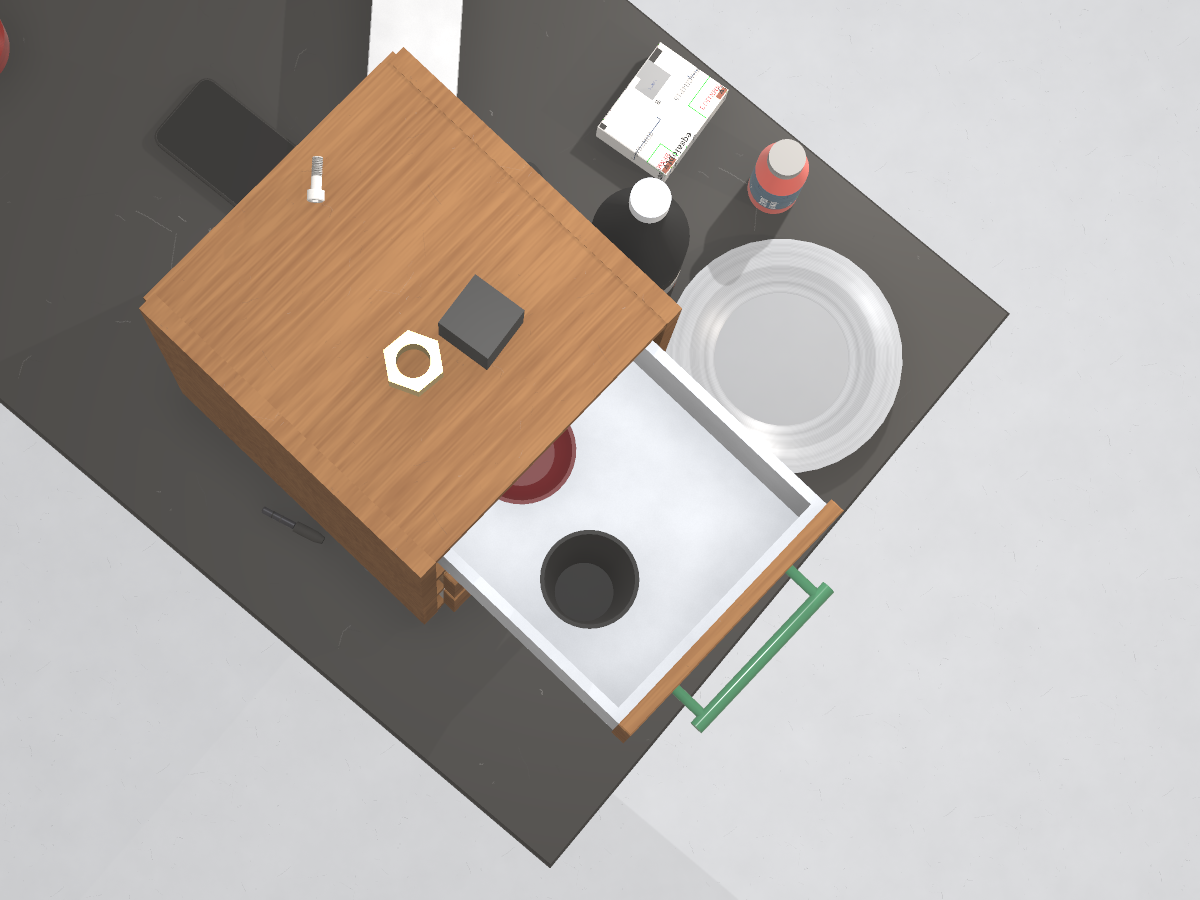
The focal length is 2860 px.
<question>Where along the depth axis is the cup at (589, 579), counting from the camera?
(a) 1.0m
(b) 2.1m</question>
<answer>(b)</answer>
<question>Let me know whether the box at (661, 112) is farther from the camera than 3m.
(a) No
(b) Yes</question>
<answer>(a)</answer>
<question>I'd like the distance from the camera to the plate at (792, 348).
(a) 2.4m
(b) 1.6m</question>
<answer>(a)</answer>
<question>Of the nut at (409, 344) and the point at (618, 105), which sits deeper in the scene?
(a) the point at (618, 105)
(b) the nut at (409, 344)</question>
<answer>(a)</answer>
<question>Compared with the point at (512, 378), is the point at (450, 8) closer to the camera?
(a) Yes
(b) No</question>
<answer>(b)</answer>
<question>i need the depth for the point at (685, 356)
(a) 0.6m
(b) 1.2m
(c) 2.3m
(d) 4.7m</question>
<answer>(c)</answer>
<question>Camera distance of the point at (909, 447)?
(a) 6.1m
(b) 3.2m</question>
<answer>(b)</answer>
